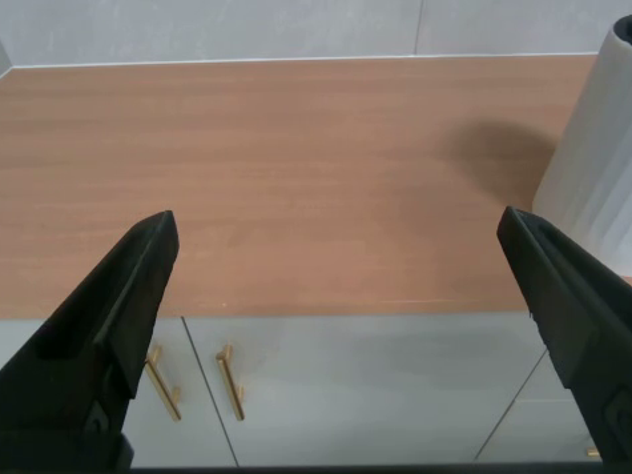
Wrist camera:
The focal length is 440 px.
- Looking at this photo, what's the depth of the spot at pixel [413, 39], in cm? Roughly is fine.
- Roughly 83 cm from the viewpoint.
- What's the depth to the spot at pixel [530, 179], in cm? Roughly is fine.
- About 55 cm.
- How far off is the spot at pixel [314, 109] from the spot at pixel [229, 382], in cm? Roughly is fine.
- Approximately 43 cm.
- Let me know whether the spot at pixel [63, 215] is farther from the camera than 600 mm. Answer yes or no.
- No.
